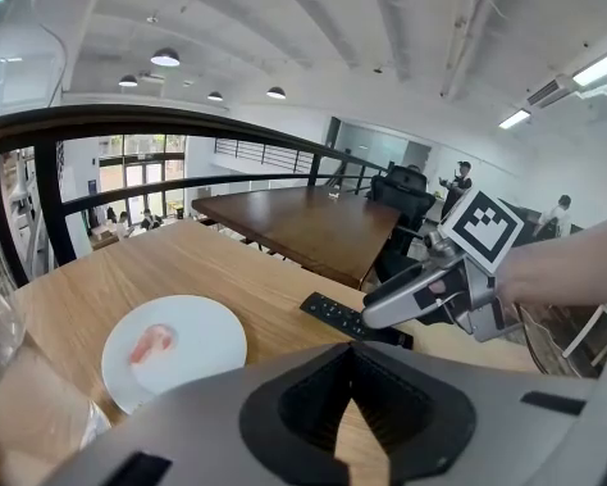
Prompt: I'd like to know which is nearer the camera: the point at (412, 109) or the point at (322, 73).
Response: the point at (412, 109)

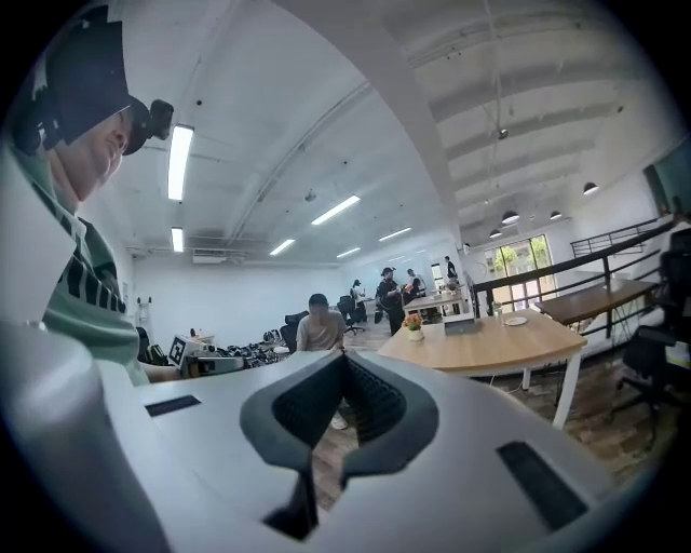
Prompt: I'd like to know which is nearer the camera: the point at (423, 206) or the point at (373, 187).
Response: the point at (373, 187)

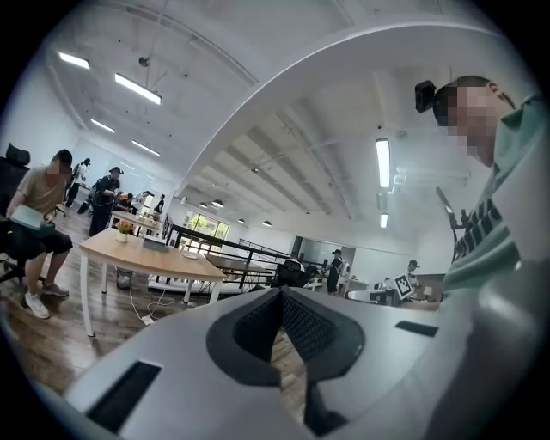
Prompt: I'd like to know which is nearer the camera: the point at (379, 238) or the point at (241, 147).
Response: the point at (241, 147)

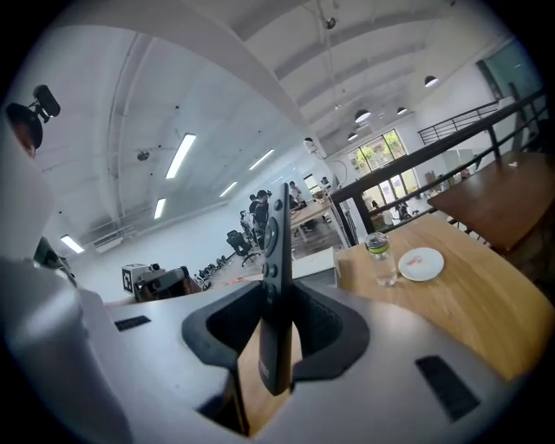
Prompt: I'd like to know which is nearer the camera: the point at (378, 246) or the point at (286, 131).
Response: the point at (378, 246)

